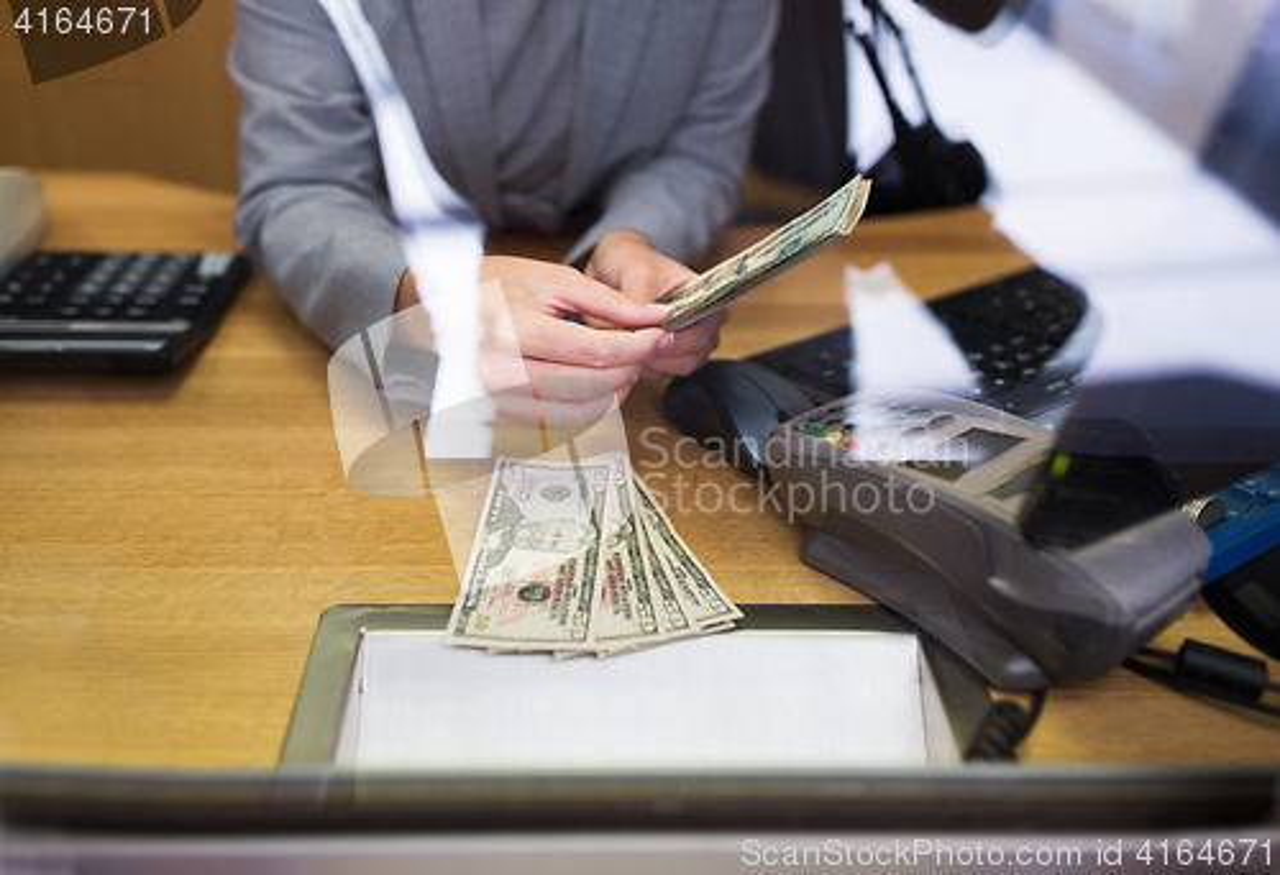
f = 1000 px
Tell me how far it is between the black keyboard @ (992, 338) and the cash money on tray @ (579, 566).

Roughly 31 cm.

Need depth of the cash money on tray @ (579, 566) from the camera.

Roughly 49 cm.

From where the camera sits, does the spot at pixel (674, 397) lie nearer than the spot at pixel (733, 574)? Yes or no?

No.

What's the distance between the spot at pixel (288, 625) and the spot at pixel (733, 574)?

Roughly 21 cm.

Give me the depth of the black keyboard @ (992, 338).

Roughly 62 cm.

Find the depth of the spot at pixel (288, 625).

Roughly 46 cm.

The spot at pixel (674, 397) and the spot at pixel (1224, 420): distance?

Roughly 30 cm.

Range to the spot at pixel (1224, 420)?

Roughly 51 cm.

